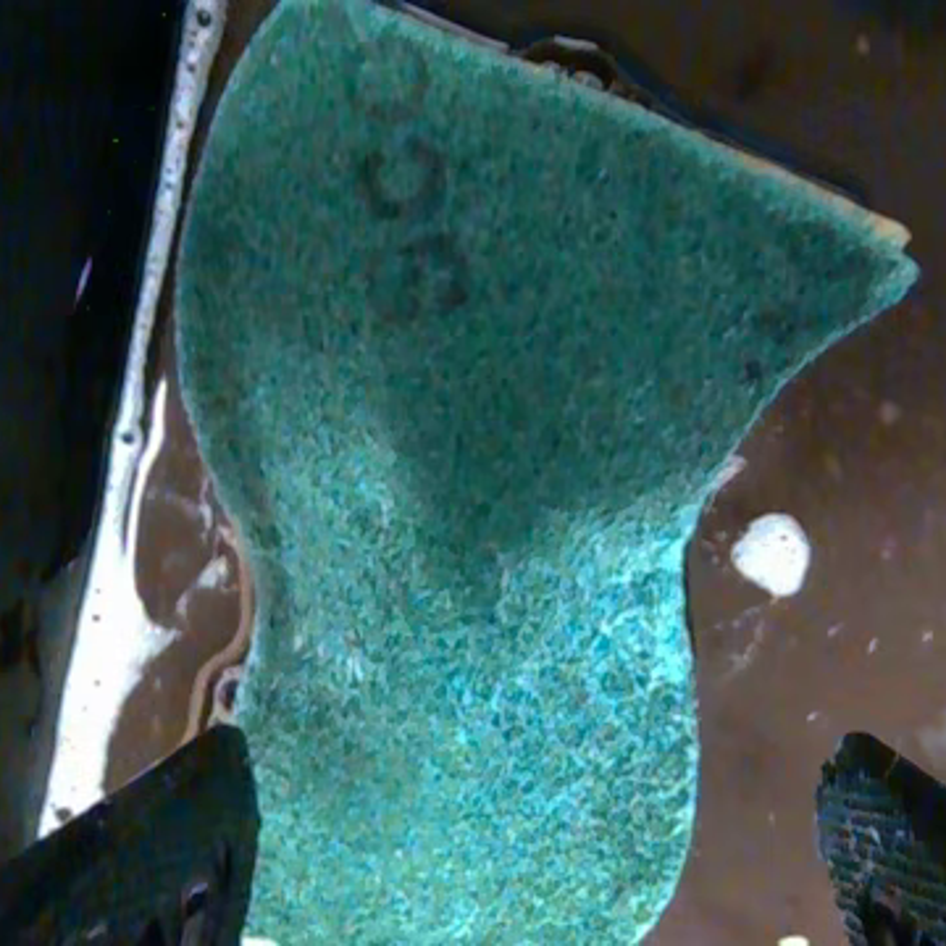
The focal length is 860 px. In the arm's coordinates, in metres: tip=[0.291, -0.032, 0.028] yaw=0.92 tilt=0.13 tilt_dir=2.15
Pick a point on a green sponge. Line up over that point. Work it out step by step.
Green sponge: at (513, 292)
Spot straight below the gripper: (526, 670)
Offset right in the image ≈ -0.002 m
Offset up in the image ≈ 0.050 m
Image right, in the arm's axes = (cos(yaw), sin(yaw)) = (cos(0.92), sin(0.92)) = (0.606, 0.796)
Image up, in the arm's axes = (-sin(yaw), cos(yaw)) = (-0.796, 0.606)
Move = offset right × image right + offset up × image up = -0.002 × (0.606, 0.796) + 0.050 × (-0.796, 0.606) = (-0.041, 0.029) m
Target = tip + move = (0.291, -0.032) + (-0.041, 0.029) = (0.250, -0.003) m
Length of the move = √((-0.041)² + 0.029²) = 0.050 m
Lined up to begin with (within 0.02 m)? 0.050 ≥ 0.02, so no
